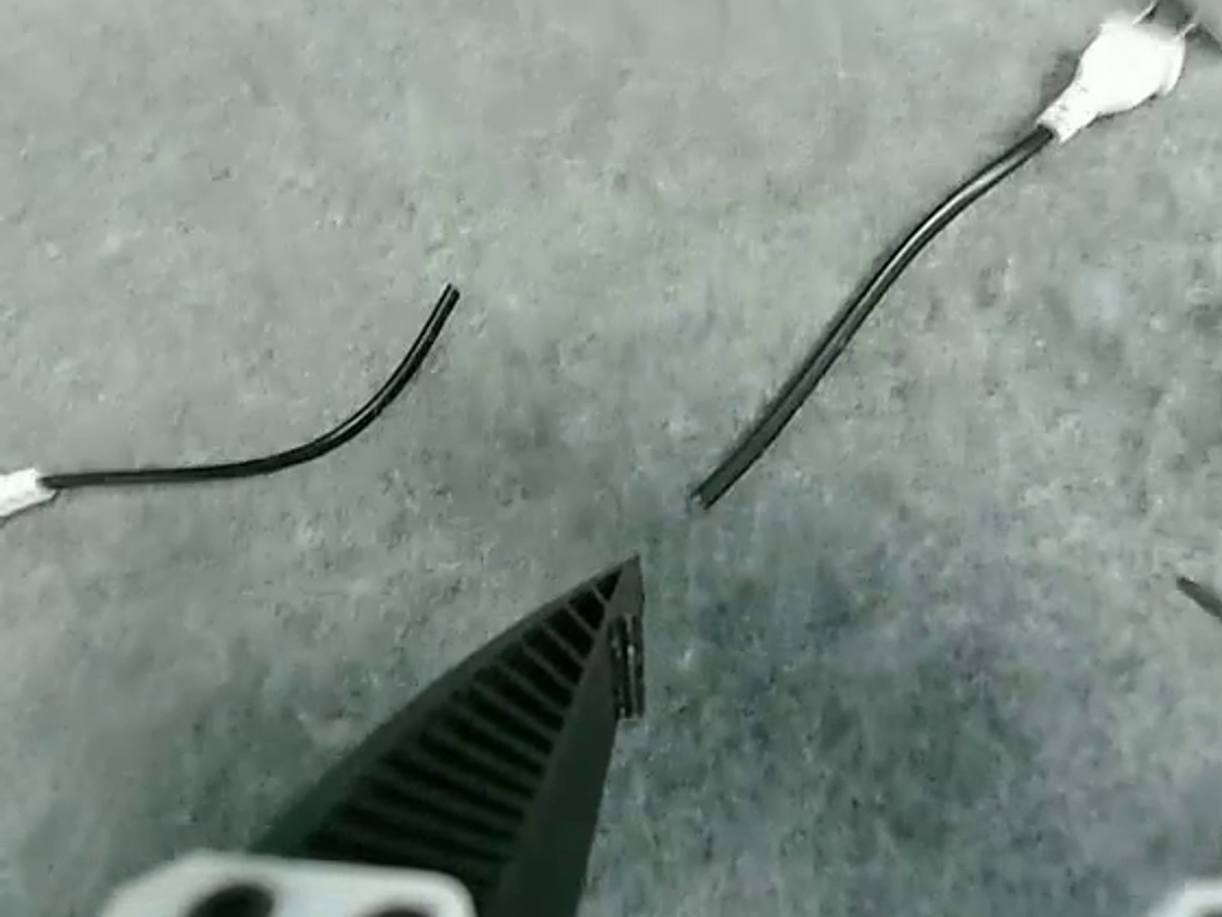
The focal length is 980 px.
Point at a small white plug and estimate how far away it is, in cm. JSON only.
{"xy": [1129, 66], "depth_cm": 24.9}
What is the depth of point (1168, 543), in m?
0.202
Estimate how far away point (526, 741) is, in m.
0.098
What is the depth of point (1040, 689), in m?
0.194
